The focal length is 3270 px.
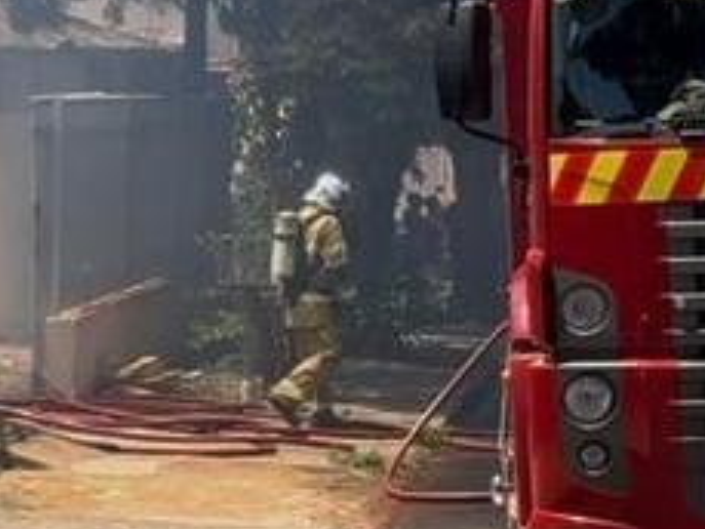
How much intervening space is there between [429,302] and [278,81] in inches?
156

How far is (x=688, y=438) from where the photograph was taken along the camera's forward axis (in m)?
12.7

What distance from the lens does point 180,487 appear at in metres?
19.0

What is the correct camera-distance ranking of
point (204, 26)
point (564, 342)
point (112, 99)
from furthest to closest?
point (204, 26), point (112, 99), point (564, 342)

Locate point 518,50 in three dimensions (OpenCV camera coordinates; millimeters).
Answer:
(696, -898, 13710)

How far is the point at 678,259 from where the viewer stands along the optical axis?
1259 cm

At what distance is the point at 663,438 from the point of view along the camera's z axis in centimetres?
1268

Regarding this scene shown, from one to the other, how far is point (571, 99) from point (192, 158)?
21.3m

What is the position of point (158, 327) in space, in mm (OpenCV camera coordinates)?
(-1658, 542, 28245)

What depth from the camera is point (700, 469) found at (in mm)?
12688

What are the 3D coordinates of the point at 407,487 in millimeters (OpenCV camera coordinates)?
(344, 1385, 20320)

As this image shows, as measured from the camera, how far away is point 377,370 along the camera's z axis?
96.9ft

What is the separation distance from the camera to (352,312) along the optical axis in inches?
1223

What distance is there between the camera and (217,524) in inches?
664

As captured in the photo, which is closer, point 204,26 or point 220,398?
point 220,398

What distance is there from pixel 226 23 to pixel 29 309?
9.91 metres

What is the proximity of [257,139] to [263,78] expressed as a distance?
2.66 m

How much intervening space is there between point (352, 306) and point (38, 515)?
14110mm

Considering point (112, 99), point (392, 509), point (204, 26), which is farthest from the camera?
point (204, 26)

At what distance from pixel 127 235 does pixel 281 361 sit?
3.46 metres

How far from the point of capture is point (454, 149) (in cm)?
3449

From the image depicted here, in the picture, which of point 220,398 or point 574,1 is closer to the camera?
point 574,1
